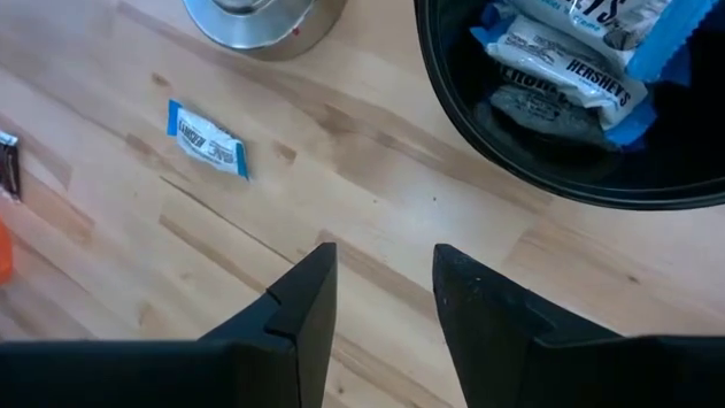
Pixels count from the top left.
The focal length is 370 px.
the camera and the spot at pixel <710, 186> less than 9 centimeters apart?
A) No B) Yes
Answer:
A)
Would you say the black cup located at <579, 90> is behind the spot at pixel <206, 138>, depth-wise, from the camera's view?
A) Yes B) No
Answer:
B)
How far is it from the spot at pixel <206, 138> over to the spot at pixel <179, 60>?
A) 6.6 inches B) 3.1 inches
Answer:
B)
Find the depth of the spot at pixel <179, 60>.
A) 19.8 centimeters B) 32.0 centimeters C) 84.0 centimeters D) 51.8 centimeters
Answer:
B)
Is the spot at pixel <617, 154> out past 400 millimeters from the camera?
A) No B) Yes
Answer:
A)
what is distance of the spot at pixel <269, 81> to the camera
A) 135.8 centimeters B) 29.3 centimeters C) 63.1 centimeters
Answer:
B)
